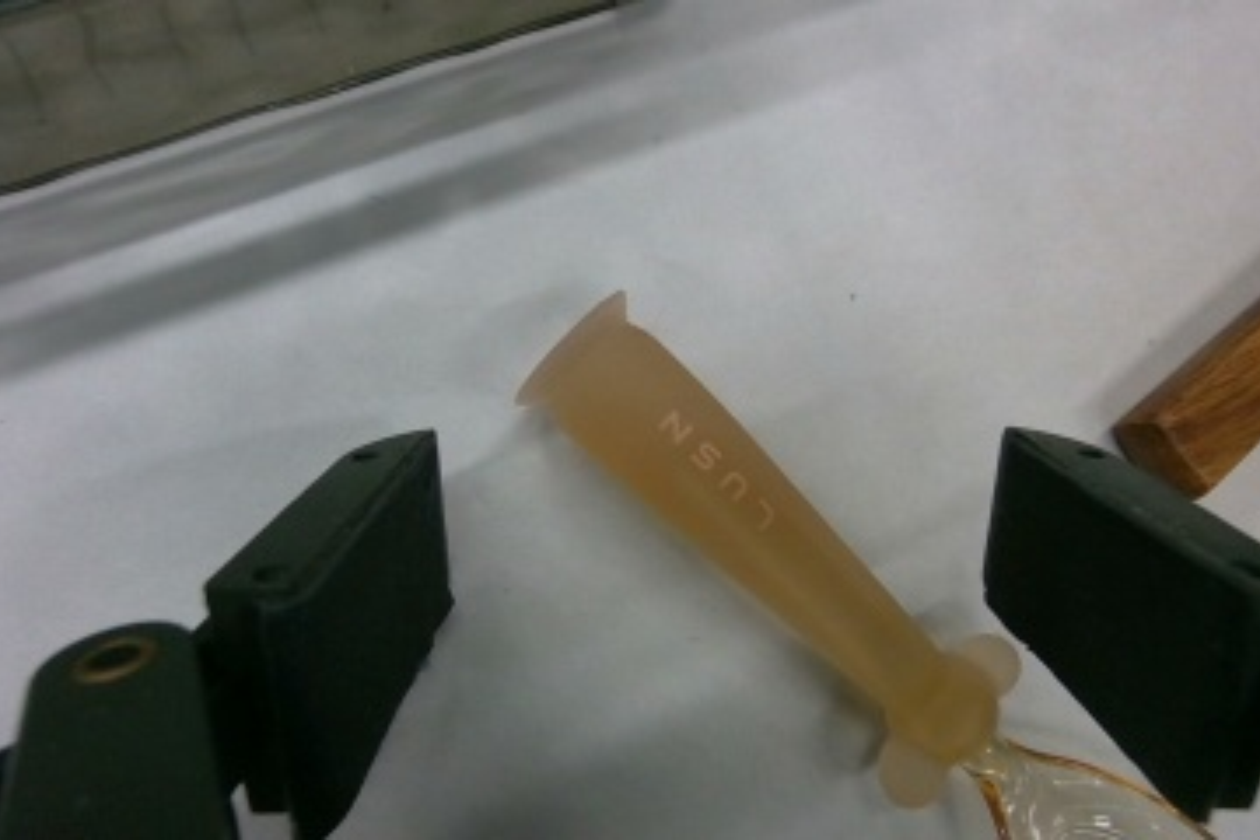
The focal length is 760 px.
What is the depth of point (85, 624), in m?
0.096
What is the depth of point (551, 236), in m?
0.118
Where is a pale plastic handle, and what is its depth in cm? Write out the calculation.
Location: (628, 404)
Edge pixels: (566, 336), (979, 750)
Size in the image = √((979 - 566)² + (750 - 336)²) = 585 px
Actual size ≈ 8.1 cm
Depth = focal length × actual size / size in the image = 760 × 8.1 / 585 = 10.5 cm
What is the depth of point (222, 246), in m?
0.109
